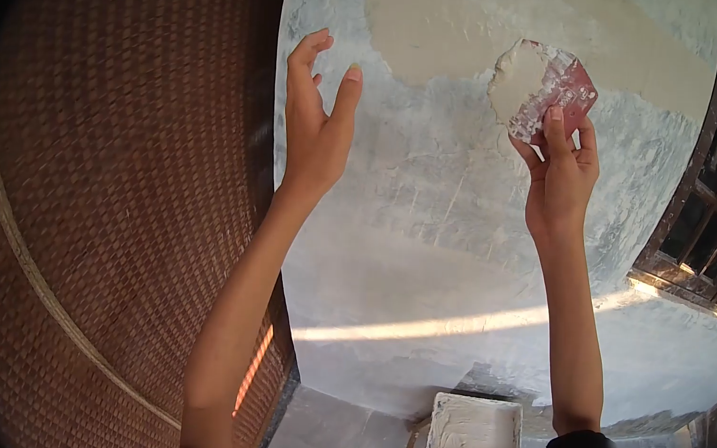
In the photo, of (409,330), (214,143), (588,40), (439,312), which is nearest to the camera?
(588,40)

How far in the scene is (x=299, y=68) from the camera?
21.4 cm

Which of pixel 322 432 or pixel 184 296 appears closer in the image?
pixel 184 296

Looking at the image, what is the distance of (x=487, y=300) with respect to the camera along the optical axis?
0.679 m

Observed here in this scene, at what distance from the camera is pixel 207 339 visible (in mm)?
228

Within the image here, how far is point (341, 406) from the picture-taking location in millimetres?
1313

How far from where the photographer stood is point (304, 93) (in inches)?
8.76

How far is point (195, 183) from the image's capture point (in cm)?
56.2

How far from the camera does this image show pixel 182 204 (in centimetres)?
53.2

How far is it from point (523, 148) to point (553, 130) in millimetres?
38

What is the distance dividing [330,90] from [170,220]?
1.360 ft

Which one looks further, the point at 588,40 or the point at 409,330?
the point at 409,330

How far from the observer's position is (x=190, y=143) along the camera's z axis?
1.653ft

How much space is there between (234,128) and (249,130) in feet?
0.202

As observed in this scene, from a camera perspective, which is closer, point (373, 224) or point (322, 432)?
point (373, 224)

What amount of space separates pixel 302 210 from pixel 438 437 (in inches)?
38.96

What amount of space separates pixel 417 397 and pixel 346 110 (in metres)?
1.280

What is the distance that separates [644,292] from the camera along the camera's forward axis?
46.6 cm

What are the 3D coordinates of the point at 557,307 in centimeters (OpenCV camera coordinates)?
(19.3, 8.2, 22.7)

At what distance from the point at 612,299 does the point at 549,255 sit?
1.936 ft

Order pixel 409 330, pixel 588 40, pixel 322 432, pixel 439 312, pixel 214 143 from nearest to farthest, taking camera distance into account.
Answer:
pixel 588 40, pixel 214 143, pixel 439 312, pixel 409 330, pixel 322 432

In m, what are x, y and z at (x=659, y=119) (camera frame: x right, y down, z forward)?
(0.565, -0.217, 0.298)

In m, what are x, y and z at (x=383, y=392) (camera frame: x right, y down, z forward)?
(0.098, 0.786, 1.191)
